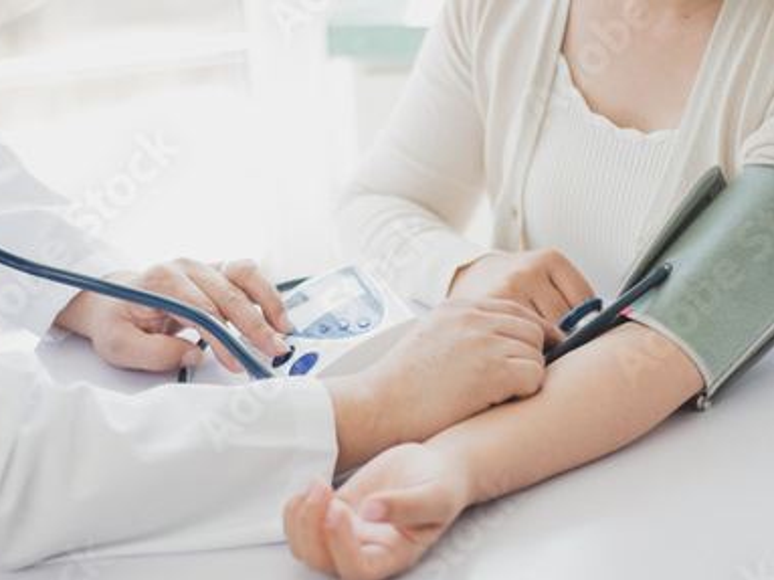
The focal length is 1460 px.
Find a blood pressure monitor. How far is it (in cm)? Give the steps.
Location: (340, 324)
Endpoints: (261, 360), (397, 298)
Span in the image = √((397 - 261)² + (360 - 298)²) = 149 px
Actual span ≈ 13.0 cm
Distance = focal length × actual span / span in the image = 1460 × 13.0 / 149 = 127.4 cm
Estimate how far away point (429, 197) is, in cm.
167.5
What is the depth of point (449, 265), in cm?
148.0
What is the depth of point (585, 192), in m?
1.49
